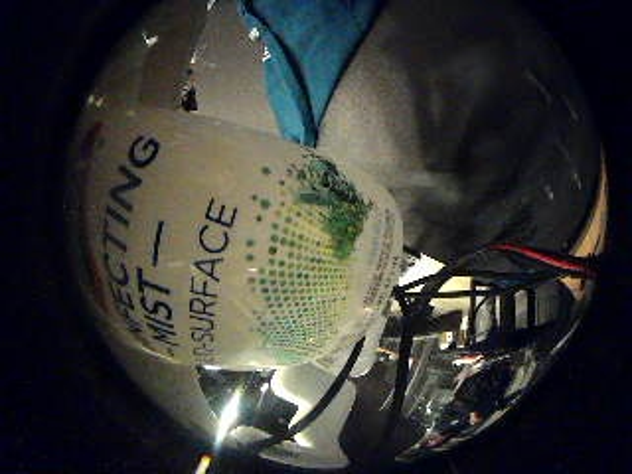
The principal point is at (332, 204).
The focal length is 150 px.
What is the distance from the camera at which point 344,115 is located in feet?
0.61

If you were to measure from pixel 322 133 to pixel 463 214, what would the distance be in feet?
0.80

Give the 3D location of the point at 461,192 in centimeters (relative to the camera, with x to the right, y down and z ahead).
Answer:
(16.4, -0.9, 15.9)

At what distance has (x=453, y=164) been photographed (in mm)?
149

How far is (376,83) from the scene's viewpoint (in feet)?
0.47

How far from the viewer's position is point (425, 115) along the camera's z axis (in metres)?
0.14

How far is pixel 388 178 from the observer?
208 mm

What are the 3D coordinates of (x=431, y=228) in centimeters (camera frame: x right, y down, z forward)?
(15.2, 4.5, 21.0)

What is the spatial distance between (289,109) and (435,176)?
235 millimetres

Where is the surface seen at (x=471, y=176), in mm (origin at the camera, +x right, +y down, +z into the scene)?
(167, -29, 142)

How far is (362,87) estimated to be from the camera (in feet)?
0.51

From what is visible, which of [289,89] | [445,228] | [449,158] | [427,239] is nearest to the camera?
[449,158]

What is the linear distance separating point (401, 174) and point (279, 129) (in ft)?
0.73

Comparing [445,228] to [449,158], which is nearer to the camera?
[449,158]

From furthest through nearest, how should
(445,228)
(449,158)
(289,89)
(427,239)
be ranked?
(427,239), (445,228), (289,89), (449,158)

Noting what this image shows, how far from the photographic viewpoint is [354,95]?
6.50 inches

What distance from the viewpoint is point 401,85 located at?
0.435ft

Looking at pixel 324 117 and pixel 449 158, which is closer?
pixel 449 158

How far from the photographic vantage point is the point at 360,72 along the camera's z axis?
0.472 feet

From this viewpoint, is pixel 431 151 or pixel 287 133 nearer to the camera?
pixel 431 151

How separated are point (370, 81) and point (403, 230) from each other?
23.2cm

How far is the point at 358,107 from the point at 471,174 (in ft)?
0.55

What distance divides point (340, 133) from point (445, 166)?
149 millimetres
